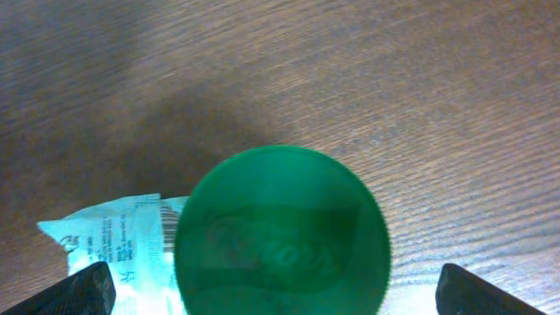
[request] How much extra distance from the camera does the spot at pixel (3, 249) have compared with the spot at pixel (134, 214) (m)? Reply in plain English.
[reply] 0.031 m farther.
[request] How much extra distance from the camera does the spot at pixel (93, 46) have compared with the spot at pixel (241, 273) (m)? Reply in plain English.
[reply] 0.108 m farther.
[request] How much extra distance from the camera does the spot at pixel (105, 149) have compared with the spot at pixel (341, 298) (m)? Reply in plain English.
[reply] 0.099 m farther.
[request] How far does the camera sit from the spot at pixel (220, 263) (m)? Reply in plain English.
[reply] I'd say 0.097 m.
